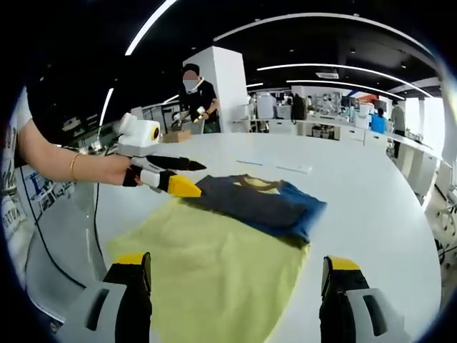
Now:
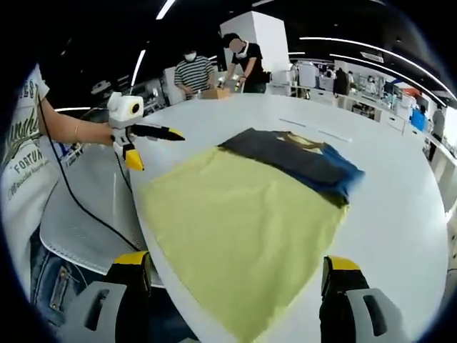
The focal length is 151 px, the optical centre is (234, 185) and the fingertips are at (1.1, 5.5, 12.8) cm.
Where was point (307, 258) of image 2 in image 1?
[270, 307]
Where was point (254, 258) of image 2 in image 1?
[217, 314]
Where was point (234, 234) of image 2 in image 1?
[196, 291]
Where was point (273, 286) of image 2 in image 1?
[240, 337]
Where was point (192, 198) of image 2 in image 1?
[155, 257]
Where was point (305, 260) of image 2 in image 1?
[268, 309]
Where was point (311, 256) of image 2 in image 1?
[274, 304]
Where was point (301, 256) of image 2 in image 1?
[263, 306]
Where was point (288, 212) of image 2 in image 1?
[246, 264]
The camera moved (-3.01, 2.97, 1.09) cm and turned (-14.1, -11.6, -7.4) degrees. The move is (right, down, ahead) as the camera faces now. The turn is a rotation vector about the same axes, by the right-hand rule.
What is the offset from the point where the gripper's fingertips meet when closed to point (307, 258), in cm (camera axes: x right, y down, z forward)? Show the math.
Match in image 1: (270, 307)
Lens distortion: too large to triangulate
Depth by eye: about 14.8 cm
Right of the camera: about 8.5 cm
Down from the camera: about 8.6 cm
Offset = (right, down, depth) - fingertips = (8.5, 8.6, 14.8) - (1.1, 5.5, 12.8) = (7.4, 3.1, 2.0) cm
Would the fingertips close on that exact spot? no
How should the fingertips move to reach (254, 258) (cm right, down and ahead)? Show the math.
Match in image 1: (217, 314)
Lens distortion: too large to triangulate
Depth by eye: about 16.5 cm
Right of the camera: about 2.4 cm
Down from the camera: about 8.7 cm
Offset = (right, down, depth) - fingertips = (2.4, 8.7, 16.5) - (1.1, 5.5, 12.8) = (1.3, 3.2, 3.7) cm
Would the fingertips close on that exact spot? no
